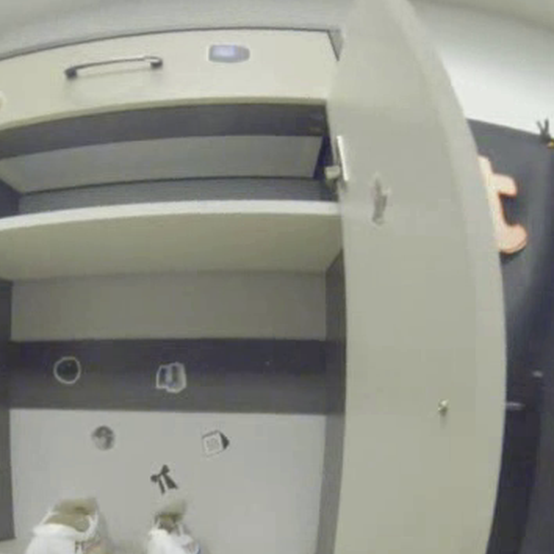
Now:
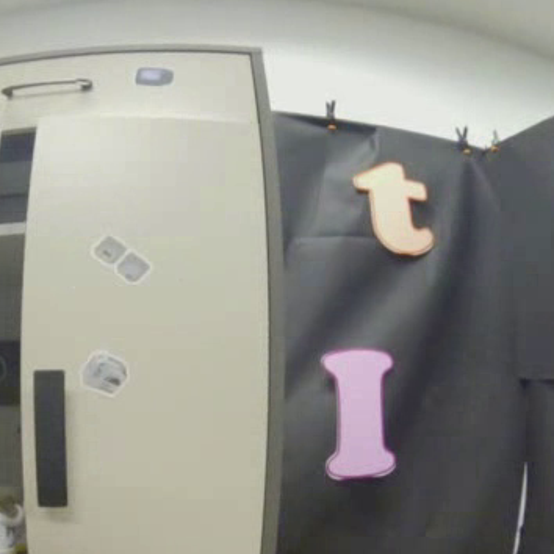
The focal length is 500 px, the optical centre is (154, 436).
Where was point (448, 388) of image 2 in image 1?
[545, 395]
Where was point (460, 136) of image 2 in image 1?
[542, 129]
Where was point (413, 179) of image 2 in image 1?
[502, 173]
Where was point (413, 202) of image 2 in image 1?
[504, 197]
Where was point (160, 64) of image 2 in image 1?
[231, 40]
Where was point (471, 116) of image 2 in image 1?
[548, 109]
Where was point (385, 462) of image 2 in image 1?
hidden
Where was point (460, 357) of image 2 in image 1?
out of view
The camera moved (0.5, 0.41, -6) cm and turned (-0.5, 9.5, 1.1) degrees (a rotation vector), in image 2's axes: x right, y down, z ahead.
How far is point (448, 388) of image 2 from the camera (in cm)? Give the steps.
In image 1: (545, 395)
Lens distortion: too large to triangulate
Depth ≈ 99.3 cm
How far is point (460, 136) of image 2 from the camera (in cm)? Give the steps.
In image 1: (542, 129)
Lens distortion: too large to triangulate
Depth ≈ 91.4 cm
